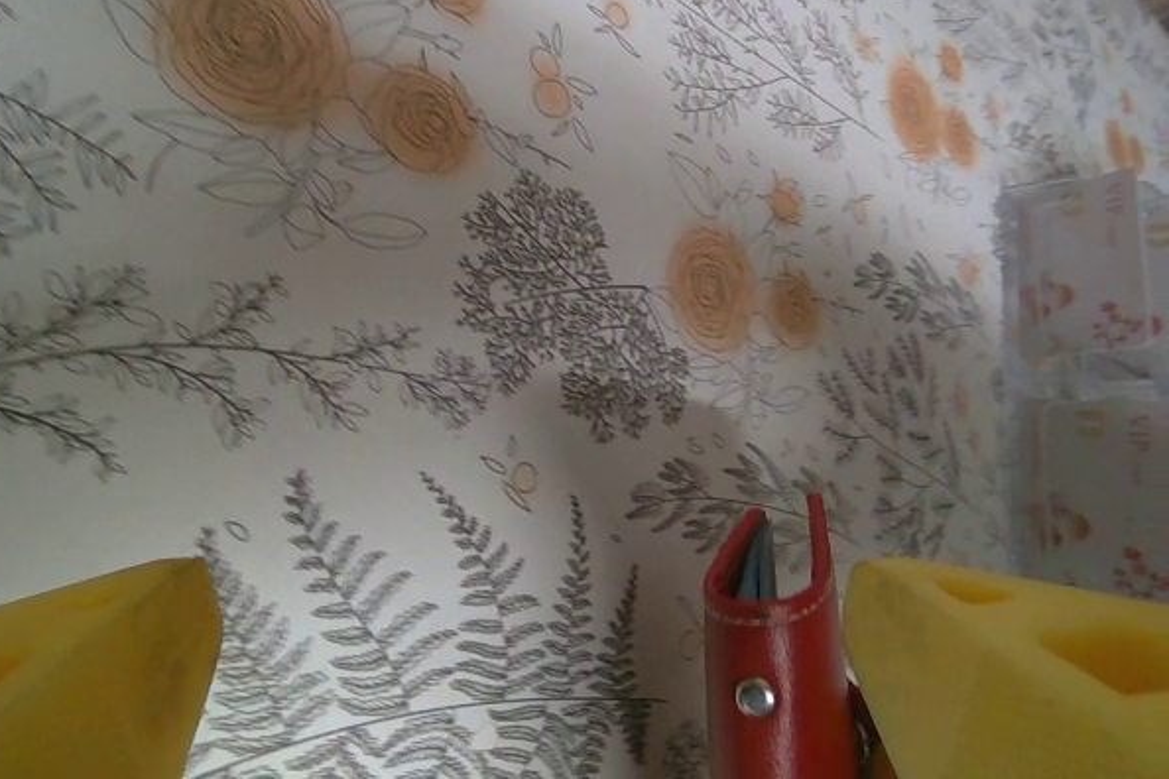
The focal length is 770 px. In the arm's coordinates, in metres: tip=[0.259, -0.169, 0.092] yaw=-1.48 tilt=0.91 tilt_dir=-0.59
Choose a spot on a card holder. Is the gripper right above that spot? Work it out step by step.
Card holder: at (782, 701)
Where the gripper would land: (313, 546)
Offset right in the picture ≈ 0.060 m
Offset up in the picture ≈ -0.027 m
Picture right, in the arm's axes = (cos(yaw), sin(yaw)) = (cos(-1.48), sin(-1.48)) = (0.091, -0.996)
Picture up, in the arm's axes = (-sin(yaw), cos(yaw)) = (0.996, 0.091)
Move = offset right × picture right + offset up × picture up = 0.060 × (0.091, -0.996) + (-0.027) × (0.996, 0.091) = (-0.021, -0.062) m
Goal = tip + move = (0.259, -0.169) + (-0.021, -0.062) = (0.238, -0.231) m
Length of the move = √((-0.021)² + (-0.062)²) = 0.065 m
Lined up (within 0.02 m)? 0.065 ≥ 0.02, so no
